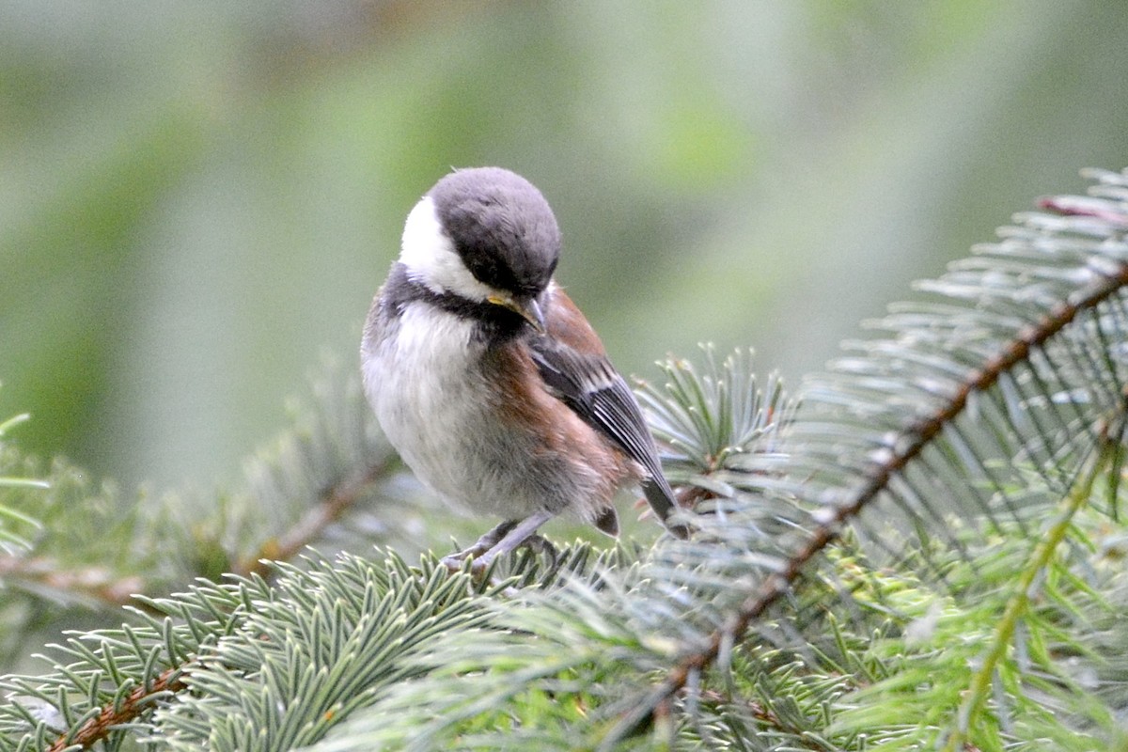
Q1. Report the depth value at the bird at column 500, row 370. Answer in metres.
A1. 0.350 metres

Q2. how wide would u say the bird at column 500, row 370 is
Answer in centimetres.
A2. 5.0 centimetres

